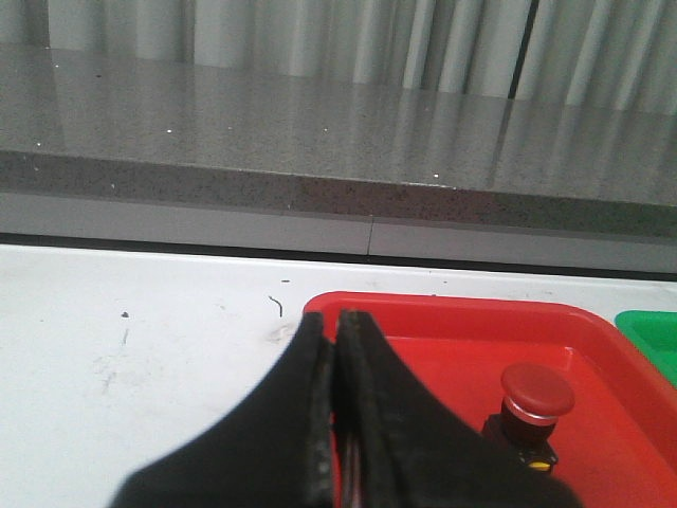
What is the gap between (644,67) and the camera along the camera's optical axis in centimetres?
118.7

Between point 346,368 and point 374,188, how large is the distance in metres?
0.426

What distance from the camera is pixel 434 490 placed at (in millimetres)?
58

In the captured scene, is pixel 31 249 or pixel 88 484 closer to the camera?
pixel 88 484

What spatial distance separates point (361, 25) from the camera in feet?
3.546

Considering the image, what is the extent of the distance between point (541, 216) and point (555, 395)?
0.310 m

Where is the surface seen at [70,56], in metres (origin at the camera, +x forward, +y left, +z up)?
(0.993, 0.511, 0.330)

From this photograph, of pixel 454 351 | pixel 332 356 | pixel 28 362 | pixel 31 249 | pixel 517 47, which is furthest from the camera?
pixel 517 47

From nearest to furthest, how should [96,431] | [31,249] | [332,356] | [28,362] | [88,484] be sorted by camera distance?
[332,356]
[88,484]
[96,431]
[28,362]
[31,249]

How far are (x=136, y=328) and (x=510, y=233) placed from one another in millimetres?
383

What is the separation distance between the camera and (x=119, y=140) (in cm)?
54.0

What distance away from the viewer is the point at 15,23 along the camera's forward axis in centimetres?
103.1

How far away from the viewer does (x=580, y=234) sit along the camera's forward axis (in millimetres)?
568

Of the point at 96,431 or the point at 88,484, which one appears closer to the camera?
the point at 88,484

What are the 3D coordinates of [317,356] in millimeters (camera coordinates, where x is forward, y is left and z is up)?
(100, 4, -24)

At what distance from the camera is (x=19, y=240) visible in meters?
0.522

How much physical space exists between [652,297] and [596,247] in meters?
0.077

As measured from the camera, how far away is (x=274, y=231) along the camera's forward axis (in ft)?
1.768

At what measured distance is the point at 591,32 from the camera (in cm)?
111.7

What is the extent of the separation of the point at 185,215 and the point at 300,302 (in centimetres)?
15.1

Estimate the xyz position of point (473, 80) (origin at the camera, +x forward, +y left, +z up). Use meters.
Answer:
(1.183, -0.304, 0.339)

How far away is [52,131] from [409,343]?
41.9 centimetres

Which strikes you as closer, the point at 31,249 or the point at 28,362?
the point at 28,362
